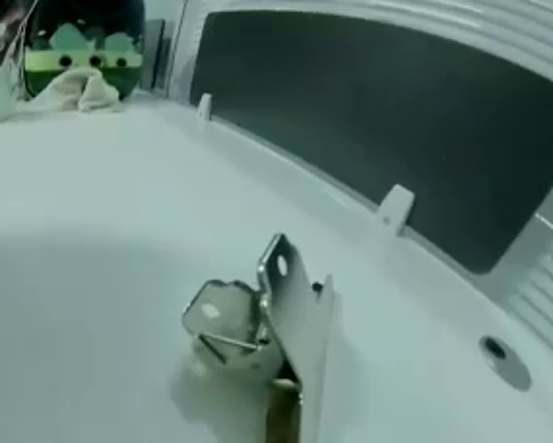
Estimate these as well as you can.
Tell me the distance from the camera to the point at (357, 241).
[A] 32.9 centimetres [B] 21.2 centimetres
A

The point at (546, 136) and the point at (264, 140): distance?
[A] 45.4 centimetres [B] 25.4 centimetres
A

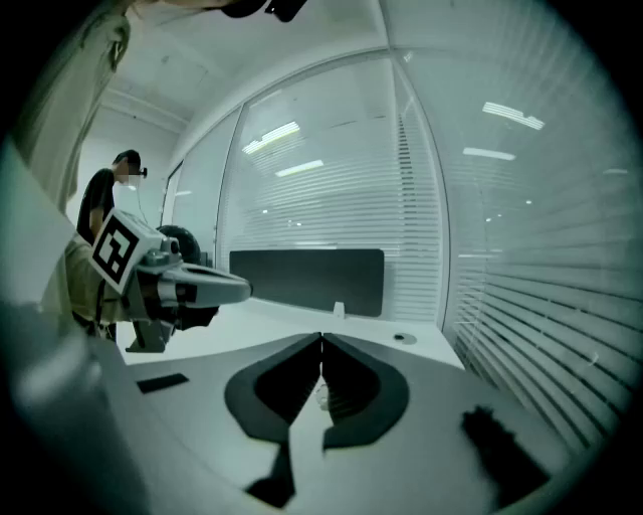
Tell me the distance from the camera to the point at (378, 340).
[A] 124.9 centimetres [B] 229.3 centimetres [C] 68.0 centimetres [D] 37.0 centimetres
D

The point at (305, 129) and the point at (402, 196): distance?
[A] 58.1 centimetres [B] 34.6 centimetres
A

